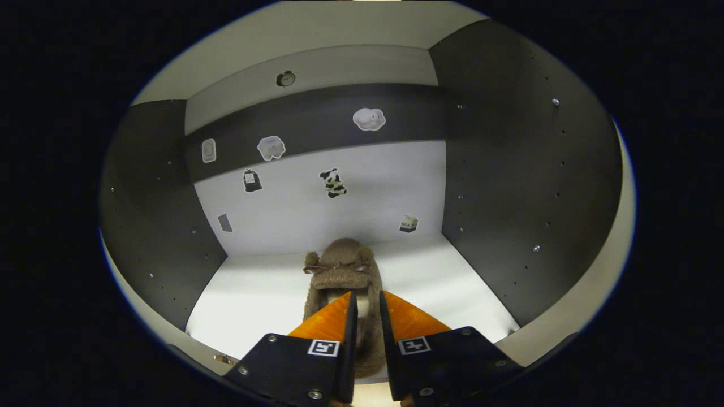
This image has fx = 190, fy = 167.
further back: pixel <331, 76> or pixel <270, 255>:
Pixel <270, 255>
pixel <386, 137> observed depth:
0.276 m
pixel <493, 180> z distance from camera:
0.184 m
pixel <435, 171> observed depth:
0.308 m
nearer the camera, pixel <424, 191> or pixel <477, 301>:
Pixel <477, 301>
Distance (pixel <477, 301>, pixel <435, 171>):
0.258 m
